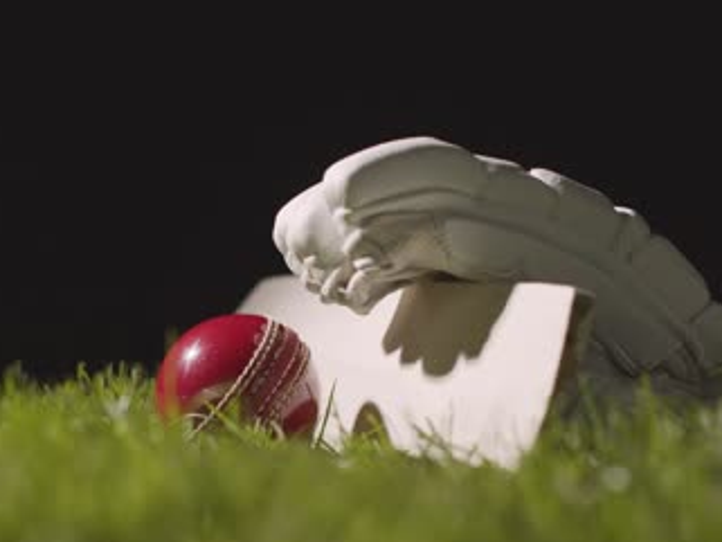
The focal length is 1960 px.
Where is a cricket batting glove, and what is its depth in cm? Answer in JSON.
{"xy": [504, 241], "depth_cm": 86.1}
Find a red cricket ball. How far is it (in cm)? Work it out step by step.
Position in the image: (239, 374)
Edges: (160, 365), (316, 381)
Apparent size = √((316 − 160)² + (381 − 365)²) = 157 px
Actual size ≈ 7.3 cm
Distance from the camera = focal length × actual size / apparent size = 1960 × 7.3 / 157 = 91.1 cm
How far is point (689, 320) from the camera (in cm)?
89.3
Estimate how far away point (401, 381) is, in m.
0.893
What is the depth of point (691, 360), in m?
0.898
